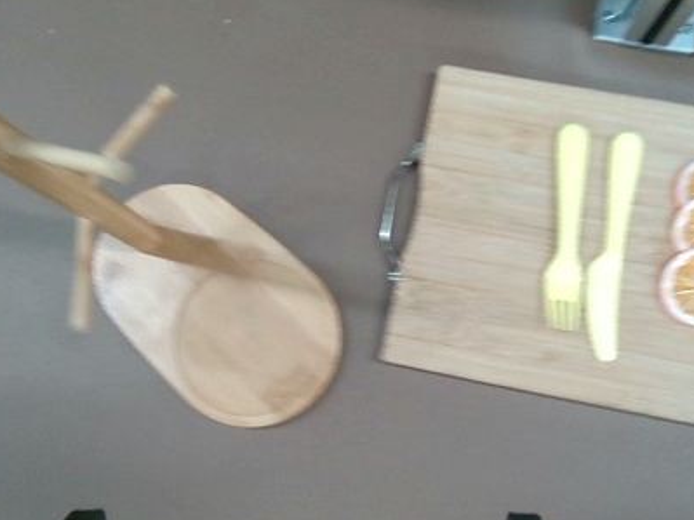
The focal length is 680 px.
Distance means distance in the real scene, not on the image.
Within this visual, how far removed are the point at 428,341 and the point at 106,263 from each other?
26.1cm

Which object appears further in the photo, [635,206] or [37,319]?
[37,319]

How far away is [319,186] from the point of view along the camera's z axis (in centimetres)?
54.6

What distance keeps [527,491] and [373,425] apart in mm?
124

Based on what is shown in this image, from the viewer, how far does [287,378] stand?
0.508 meters

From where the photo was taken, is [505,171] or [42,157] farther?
[505,171]

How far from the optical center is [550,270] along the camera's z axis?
1.631 ft

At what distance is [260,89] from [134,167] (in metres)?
0.122

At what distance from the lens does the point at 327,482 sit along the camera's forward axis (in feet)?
1.640

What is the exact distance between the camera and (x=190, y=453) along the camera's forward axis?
1.681 feet

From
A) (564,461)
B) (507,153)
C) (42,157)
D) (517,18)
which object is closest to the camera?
(42,157)

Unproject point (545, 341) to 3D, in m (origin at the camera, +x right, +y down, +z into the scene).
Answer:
(0.146, 0.060, 0.493)

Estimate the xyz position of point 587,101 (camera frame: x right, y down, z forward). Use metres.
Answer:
(0.185, -0.122, 0.525)

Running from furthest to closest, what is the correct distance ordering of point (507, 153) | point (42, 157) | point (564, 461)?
point (507, 153), point (564, 461), point (42, 157)

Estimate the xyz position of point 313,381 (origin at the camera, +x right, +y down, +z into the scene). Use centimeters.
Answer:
(-2.5, 9.2, 50.5)

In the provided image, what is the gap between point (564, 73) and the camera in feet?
1.796

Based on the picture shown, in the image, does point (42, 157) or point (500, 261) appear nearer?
point (42, 157)

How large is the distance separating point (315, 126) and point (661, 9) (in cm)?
27.1

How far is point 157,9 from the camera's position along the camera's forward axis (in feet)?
1.937

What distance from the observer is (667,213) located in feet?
1.649

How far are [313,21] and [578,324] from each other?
0.327 metres

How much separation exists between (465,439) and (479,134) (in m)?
0.233

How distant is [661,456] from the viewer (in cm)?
48.5
